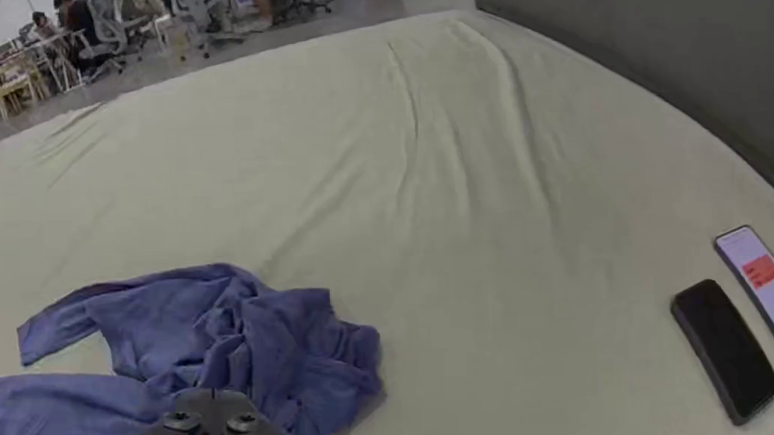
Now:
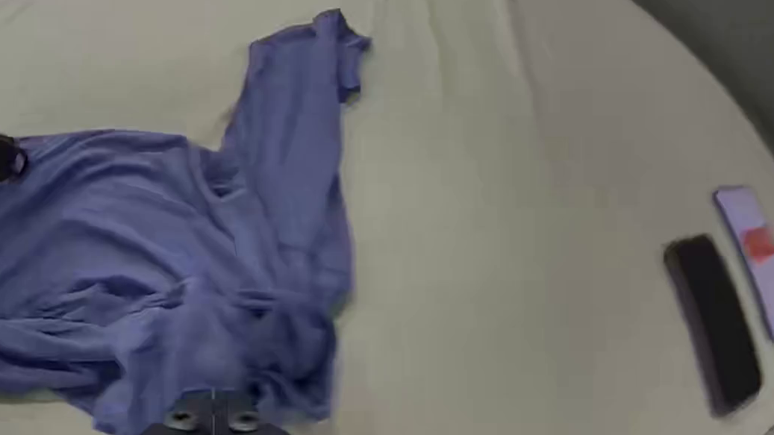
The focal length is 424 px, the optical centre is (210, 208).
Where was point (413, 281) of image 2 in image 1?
[455, 363]
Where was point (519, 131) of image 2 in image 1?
[534, 228]
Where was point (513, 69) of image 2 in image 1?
[527, 174]
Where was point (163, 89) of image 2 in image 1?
[232, 223]
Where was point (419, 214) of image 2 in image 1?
[455, 310]
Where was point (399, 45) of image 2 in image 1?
[429, 169]
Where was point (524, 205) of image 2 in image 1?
[542, 290]
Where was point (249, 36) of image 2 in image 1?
[301, 172]
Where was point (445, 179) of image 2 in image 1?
[475, 279]
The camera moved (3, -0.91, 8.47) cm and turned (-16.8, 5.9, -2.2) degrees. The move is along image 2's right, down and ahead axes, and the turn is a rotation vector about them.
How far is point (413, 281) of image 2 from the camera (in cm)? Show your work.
Match in image 1: (455, 363)
Lens distortion: too large to triangulate
Estimated depth ≈ 28.0 cm
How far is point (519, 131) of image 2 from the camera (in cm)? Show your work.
Match in image 1: (534, 228)
Lens distortion: too large to triangulate
Estimated depth ≈ 33.6 cm
